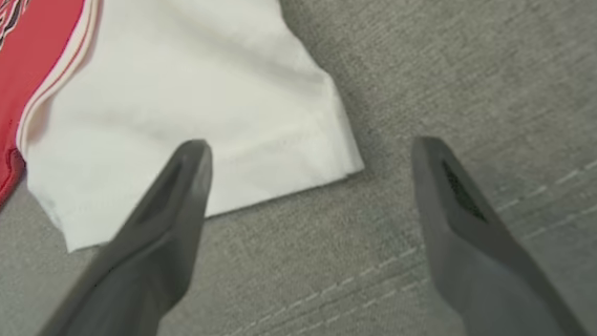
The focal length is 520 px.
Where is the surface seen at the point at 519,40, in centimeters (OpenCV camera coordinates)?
(4.2, -2.4, 9.6)

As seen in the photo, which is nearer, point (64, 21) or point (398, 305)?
point (398, 305)

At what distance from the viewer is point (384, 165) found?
0.12 metres

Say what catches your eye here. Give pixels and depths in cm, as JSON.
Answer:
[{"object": "sleeve", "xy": [177, 41], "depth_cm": 14.3}]

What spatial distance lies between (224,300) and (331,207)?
1.80 inches

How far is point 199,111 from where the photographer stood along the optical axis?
0.14 metres

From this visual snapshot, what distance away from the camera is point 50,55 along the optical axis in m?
0.20

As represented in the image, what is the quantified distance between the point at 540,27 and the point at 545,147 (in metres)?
0.02

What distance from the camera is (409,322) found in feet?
0.39

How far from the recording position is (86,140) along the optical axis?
0.17m

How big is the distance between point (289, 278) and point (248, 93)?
4.8 centimetres

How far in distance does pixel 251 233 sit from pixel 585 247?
3.06 inches

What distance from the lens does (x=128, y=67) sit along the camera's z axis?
0.16 meters

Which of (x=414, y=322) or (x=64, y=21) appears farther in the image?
(x=64, y=21)

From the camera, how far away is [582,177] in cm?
9.4

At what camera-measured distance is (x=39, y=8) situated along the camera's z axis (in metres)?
0.22

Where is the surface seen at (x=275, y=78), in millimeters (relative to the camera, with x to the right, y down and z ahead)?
(-5, -22, 123)
